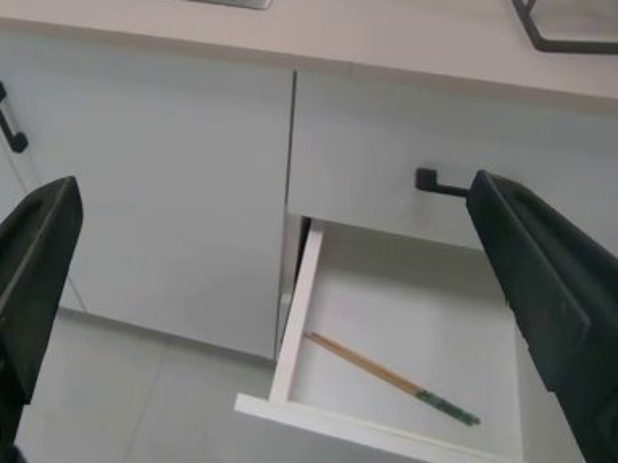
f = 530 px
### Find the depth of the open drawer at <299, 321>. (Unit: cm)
63.4 cm

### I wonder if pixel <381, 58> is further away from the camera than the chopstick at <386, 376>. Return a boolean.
false

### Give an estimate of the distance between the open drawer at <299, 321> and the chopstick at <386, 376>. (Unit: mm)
184 mm

